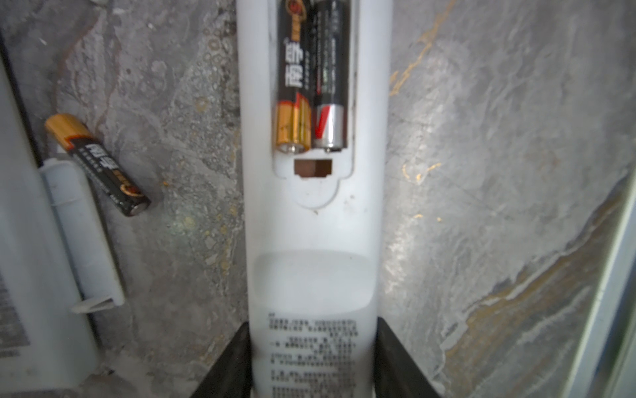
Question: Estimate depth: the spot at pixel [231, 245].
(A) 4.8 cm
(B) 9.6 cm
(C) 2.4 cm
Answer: B

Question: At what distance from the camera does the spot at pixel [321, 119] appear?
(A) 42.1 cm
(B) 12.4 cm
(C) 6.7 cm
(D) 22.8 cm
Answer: C

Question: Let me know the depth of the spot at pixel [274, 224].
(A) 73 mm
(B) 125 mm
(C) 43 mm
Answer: A

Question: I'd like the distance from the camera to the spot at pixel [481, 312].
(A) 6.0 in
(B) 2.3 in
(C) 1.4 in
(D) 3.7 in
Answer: D

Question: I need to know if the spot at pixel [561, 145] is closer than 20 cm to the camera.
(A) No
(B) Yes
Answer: B

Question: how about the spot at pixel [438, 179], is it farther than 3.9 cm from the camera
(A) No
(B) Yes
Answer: B

